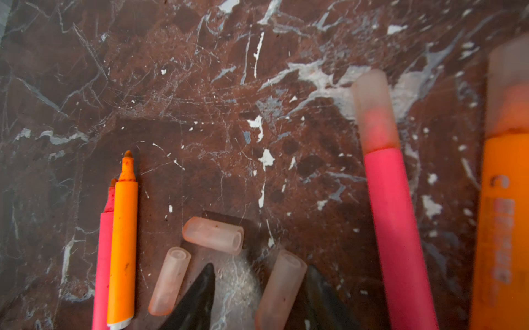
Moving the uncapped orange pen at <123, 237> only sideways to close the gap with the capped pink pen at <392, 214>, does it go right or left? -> right
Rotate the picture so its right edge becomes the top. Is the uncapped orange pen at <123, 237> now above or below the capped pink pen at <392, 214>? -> below
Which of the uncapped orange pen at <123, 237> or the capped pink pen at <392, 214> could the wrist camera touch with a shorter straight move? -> the capped pink pen
